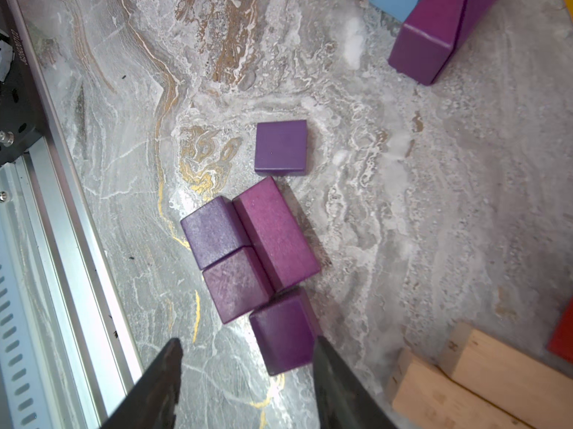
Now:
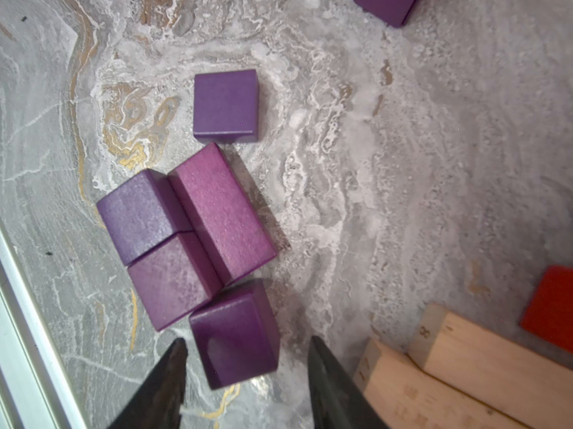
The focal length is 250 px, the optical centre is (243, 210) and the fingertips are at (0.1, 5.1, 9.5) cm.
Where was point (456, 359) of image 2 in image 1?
[482, 371]
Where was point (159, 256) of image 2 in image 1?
[228, 264]
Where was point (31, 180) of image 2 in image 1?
[121, 199]
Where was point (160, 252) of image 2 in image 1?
[229, 261]
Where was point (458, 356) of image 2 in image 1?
[484, 368]
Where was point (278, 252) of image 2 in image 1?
[321, 268]
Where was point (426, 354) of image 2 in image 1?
[454, 365]
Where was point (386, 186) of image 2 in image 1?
[417, 216]
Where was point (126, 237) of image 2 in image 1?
[203, 248]
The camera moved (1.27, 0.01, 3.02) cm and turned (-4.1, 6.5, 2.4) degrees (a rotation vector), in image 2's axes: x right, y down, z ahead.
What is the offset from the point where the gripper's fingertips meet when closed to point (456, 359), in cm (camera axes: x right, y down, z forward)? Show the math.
In image 1: (482, 371)
Lens distortion: small
With the camera's turn undone = (482, 371) rotated by (4.1, -6.5, -2.4) degrees = (430, 325)
Shift in y = 325 − 359 = -34 px
Pixels from centre = 325 − 210 = 115 px
Depth = (focal length × move down − pixels from centre × move ahead) ÷ shift = (250 × 0.01 − 115 × 3.02) ÷ (-34) = (2.5 − 347.3) ÷ (-34) = -344.8 ÷ (-34) = 10.1 cm
Right of the camera ≈ 8.6 cm
Down from the camera ≈ 5.6 cm
From the fingertips = (right, down, depth) − fingertips = (8.6, 5.6, 10.1) − (0.1, 5.1, 9.5) = (8.5, 0.5, 0.6) cm
Between the fingers? no
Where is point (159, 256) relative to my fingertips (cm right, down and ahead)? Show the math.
In image 1: (228, 264)
Lens distortion: small
With the camera's turn undone = (228, 264) rotated by (4.1, -6.5, -2.4) degrees = (202, 247)
Shift in x = 202 − 159 = 43 px
Pixels from centre = 202 − 243 = -41 px
Depth = (focal length × move right − pixels from centre × move ahead) ÷ shift = (250 × 1.27 − (-41) × 3.02) ÷ 43 = (317.5 − (-123.82)) ÷ 43 = 441.32 ÷ 43 = 10.3 cm
Right of the camera = (x − centre x) × depth ÷ focal length = (159 − 243) × 10.3 ÷ 250 = -3.5 cm
Down from the camera = (y − centre y) × depth ÷ focal length = (256 − 210) × 10.3 ÷ 250 = 1.9 cm
From the fingertips = (right, down, depth) − fingertips = (-3.5, 1.9, 10.3) − (0.1, 5.1, 9.5) = (-3.6, -3.2, 0.8) cm
Between the fingers? no
